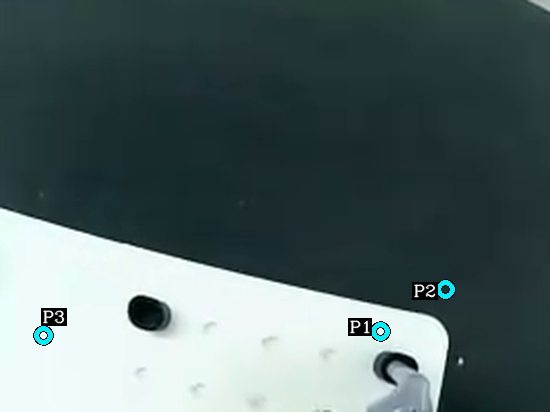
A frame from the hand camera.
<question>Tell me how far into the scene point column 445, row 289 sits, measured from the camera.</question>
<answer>about 14.7 centimetres</answer>
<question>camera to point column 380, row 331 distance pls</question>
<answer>about 13.3 centimetres</answer>
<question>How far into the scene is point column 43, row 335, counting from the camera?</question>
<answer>about 13.1 centimetres</answer>
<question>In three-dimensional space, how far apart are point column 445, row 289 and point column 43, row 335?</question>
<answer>about 14.8 centimetres</answer>
